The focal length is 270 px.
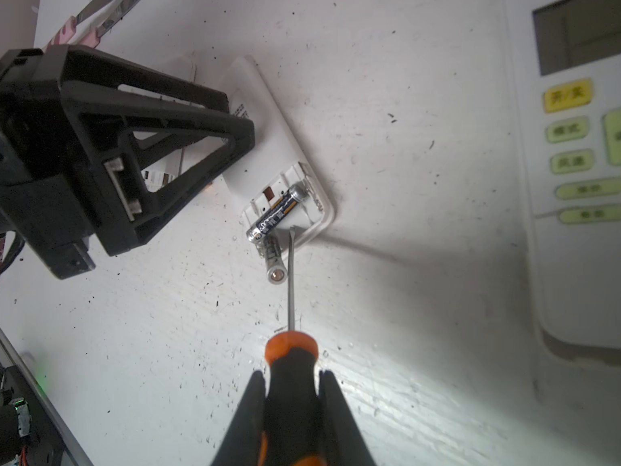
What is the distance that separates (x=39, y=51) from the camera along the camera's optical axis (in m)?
0.125

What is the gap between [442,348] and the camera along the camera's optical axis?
0.128m

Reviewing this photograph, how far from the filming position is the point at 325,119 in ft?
0.525

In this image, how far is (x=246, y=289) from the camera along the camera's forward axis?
0.600 feet

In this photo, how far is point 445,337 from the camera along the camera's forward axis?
127 millimetres

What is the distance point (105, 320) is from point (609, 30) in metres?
0.387

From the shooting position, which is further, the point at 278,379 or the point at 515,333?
the point at 515,333

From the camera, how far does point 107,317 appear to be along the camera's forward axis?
0.885 ft

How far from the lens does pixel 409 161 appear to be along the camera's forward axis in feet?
0.450

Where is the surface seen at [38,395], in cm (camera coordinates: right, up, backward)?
(-36.5, -20.3, -34.2)

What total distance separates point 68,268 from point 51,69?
0.248ft

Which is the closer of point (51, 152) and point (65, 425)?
point (51, 152)

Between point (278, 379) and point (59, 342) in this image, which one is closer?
point (278, 379)

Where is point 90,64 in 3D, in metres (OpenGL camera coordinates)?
(-0.110, 0.079, -0.127)

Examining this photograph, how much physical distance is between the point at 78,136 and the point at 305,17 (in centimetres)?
14.7

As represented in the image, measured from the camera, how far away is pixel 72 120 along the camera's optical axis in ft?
0.285

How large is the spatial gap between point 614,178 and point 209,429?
9.71 inches

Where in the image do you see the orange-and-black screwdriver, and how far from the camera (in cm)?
(291, 350), 9.6 cm

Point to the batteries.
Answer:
(279, 211)
